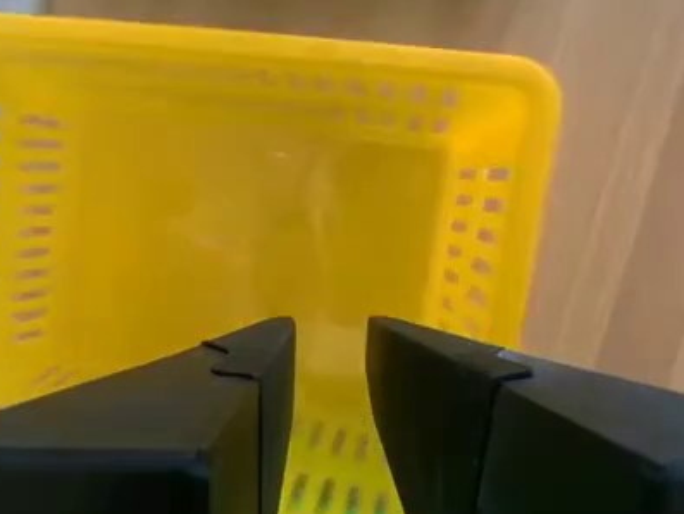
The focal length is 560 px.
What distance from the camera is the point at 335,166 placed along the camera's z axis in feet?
0.66

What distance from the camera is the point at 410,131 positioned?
0.642 ft

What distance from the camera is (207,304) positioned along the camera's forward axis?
0.22 meters

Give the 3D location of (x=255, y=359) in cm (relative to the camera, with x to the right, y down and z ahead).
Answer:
(-1.2, 1.4, 7.5)

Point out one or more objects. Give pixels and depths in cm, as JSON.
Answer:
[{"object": "yellow basket", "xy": [211, 190], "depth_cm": 20.8}]

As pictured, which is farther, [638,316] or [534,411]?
[638,316]

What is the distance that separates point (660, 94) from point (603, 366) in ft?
0.33

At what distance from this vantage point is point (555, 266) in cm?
21.3

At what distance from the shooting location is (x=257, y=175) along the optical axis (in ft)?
0.68

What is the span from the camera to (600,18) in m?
0.20

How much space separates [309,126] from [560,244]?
10.1 cm

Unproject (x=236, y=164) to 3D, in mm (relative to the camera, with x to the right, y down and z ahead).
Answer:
(-40, -35, 205)

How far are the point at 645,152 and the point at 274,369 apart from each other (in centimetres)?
18.1

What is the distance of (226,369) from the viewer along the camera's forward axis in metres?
0.07

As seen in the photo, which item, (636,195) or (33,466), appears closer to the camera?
(33,466)

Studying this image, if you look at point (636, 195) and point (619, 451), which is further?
point (636, 195)

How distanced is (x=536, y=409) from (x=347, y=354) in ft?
0.53

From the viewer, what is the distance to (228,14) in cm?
20.8
